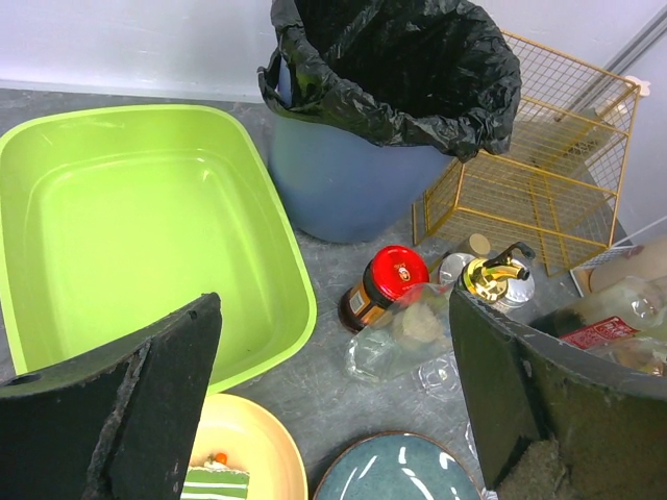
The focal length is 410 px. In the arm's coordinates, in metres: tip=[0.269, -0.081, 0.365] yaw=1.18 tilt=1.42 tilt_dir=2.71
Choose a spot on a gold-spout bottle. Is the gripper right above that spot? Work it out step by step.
Gold-spout bottle: pixel (485, 276)
Spot straight below the gripper: (248, 431)
Error right in the image ~ 0.138 m
Error up in the image ~ 0.076 m
Image right, in the arm's axes = (cos(yaw), sin(yaw)) = (cos(1.18), sin(1.18)) = (0.381, 0.925)
Image up, in the arm's axes = (-sin(yaw), cos(yaw)) = (-0.925, 0.381)
Move = error right * image right + error up * image up = 0.138 * (0.381, 0.925) + 0.076 * (-0.925, 0.381) = (-0.018, 0.157) m
Goal = tip + move = (0.269, -0.081) + (-0.018, 0.157) = (0.251, 0.076) m
Length of the move = sqrt((-0.018)**2 + 0.157**2) = 0.158 m
Lined up (within 0.02 m)? 0.158 >= 0.02, so no
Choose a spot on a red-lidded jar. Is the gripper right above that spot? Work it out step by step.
Red-lidded jar: pixel (397, 268)
Spot straight below the gripper: (248, 431)
Error right in the image ~ 0.129 m
Error up in the image ~ 0.151 m
Image right, in the arm's axes = (cos(yaw), sin(yaw)) = (cos(1.18), sin(1.18)) = (0.381, 0.925)
Image up, in the arm's axes = (-sin(yaw), cos(yaw)) = (-0.925, 0.381)
Move = error right * image right + error up * image up = 0.129 * (0.381, 0.925) + 0.151 * (-0.925, 0.381) = (-0.091, 0.177) m
Goal = tip + move = (0.269, -0.081) + (-0.091, 0.177) = (0.178, 0.096) m
Length of the move = sqrt((-0.091)**2 + 0.177**2) = 0.199 m
Lined up (within 0.02 m)? 0.199 >= 0.02, so no
